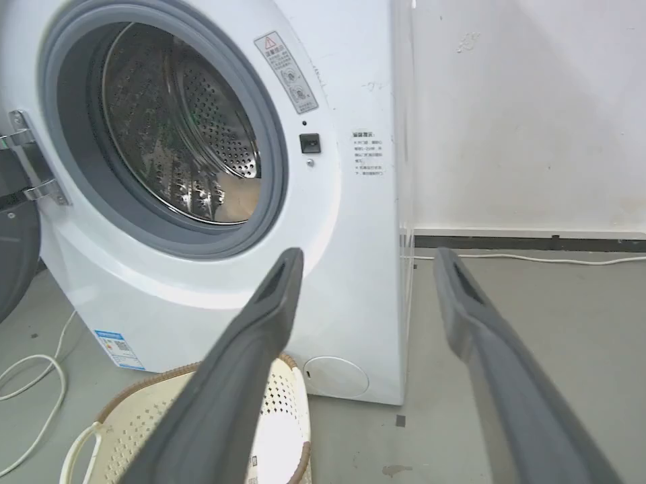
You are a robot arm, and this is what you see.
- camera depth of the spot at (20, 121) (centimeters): 50.0
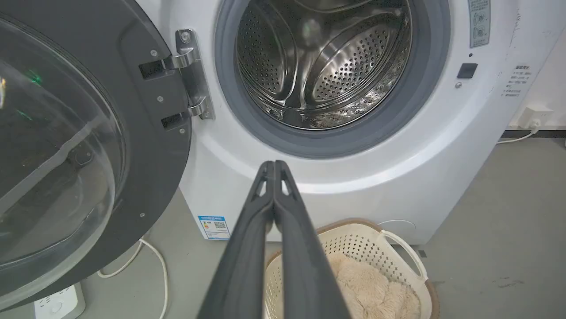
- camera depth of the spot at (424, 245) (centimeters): 62.0
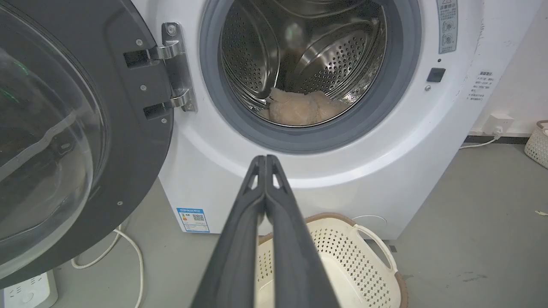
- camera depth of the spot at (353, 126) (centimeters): 40.5
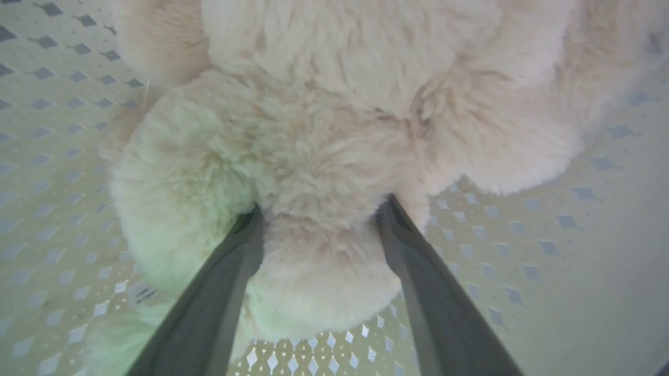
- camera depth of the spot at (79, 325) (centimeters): 12.4
